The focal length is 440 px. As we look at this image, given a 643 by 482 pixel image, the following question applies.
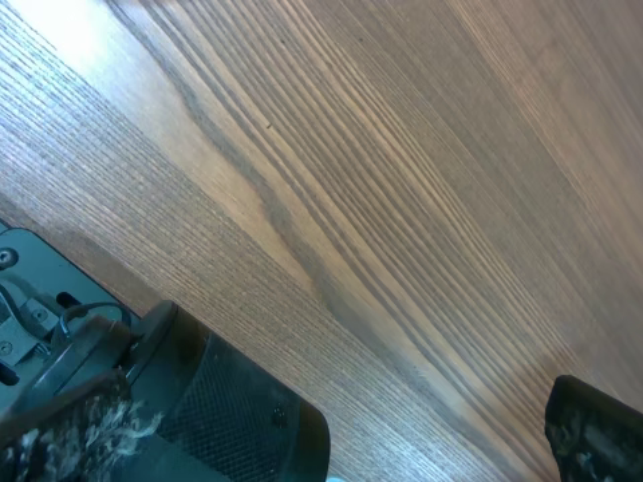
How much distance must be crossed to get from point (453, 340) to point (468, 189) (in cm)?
12.9

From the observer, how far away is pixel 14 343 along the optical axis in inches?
8.16

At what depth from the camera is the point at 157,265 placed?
0.868 feet

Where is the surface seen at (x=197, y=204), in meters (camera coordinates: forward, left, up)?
(0.276, 0.077, 0.023)

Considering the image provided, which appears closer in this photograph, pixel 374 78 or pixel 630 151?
pixel 374 78

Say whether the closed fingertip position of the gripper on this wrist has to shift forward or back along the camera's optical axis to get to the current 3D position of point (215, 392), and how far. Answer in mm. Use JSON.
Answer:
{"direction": "forward", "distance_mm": 25}

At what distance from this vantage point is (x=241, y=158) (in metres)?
0.289

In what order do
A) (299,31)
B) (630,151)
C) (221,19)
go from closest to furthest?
(221,19)
(299,31)
(630,151)

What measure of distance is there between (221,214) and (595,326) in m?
0.392

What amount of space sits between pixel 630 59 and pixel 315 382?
0.512 metres

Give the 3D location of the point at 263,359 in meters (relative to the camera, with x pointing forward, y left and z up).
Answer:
(0.288, 0.038, -0.078)

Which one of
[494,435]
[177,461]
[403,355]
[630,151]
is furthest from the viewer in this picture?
[630,151]

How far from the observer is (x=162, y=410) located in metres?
0.108

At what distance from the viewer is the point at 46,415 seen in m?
0.072

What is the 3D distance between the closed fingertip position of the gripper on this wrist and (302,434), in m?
0.049

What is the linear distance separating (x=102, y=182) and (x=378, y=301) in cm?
19.9

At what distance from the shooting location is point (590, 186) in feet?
1.441

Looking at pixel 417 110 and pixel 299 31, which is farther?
pixel 417 110

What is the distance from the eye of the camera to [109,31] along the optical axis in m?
0.261

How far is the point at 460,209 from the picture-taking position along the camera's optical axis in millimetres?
363

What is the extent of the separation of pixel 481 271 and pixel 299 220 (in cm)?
17.3

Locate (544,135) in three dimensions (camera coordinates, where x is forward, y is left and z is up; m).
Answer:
(0.414, -0.219, 0.103)

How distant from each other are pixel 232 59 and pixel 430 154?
0.169 m

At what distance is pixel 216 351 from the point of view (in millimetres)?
134

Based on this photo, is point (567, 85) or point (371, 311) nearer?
point (371, 311)

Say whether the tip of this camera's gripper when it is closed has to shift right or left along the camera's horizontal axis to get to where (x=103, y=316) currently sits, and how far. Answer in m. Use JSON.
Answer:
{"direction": "left", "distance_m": 0.113}

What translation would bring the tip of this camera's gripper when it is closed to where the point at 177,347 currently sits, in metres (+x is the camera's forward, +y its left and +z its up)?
(0.031, 0.045, 0.004)
